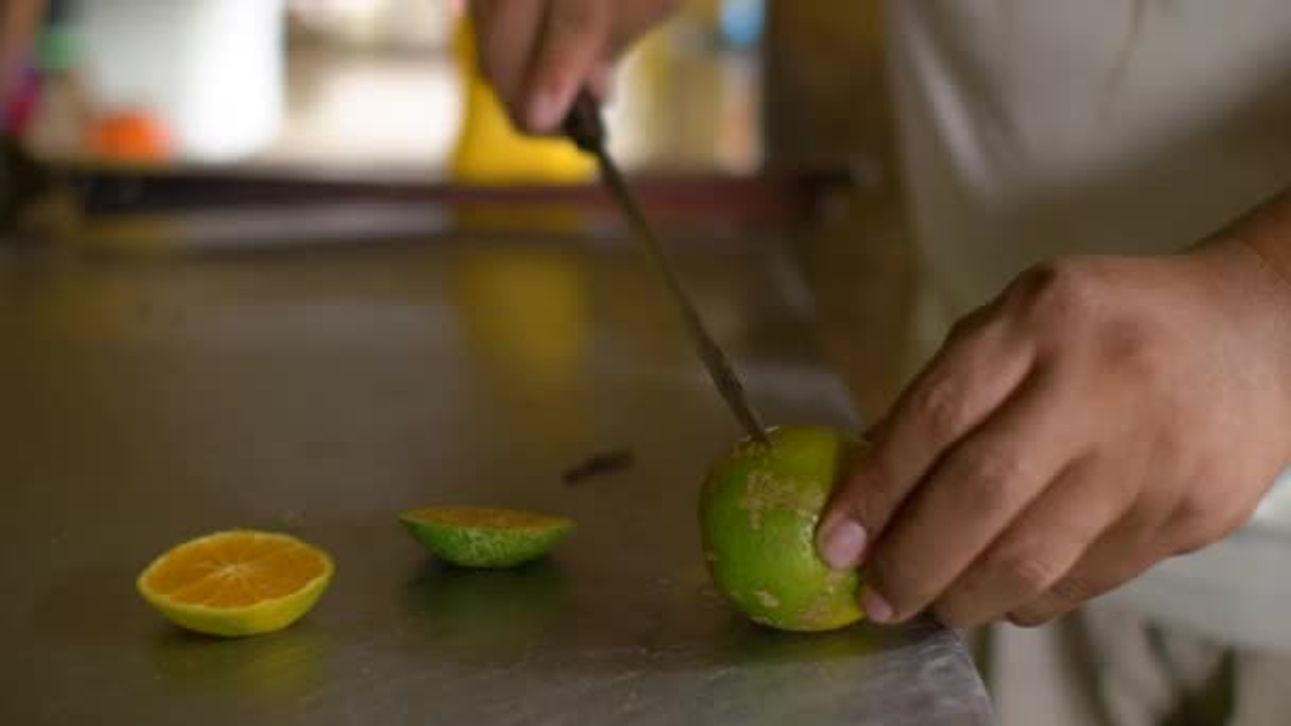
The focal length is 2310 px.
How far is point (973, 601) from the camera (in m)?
0.652
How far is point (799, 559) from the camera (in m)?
0.657
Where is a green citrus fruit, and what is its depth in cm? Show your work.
Pixel: (778, 529)
Edges: (769, 431), (788, 629)
Span in the image = √((788 - 769)² + (629 - 431)²) = 199 px
True span ≈ 5.7 cm
Depth = focal length · true span / span in the image = 2310 · 5.7 / 199 = 66.2 cm
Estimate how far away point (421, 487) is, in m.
0.818
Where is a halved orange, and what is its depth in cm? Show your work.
Pixel: (236, 582)
Edges: (139, 589), (330, 576)
Span in the image = √((330 - 139)² + (589 - 576)²) = 191 px
True span ≈ 5.7 cm
Depth = focal length · true span / span in the image = 2310 · 5.7 / 191 = 68.9 cm
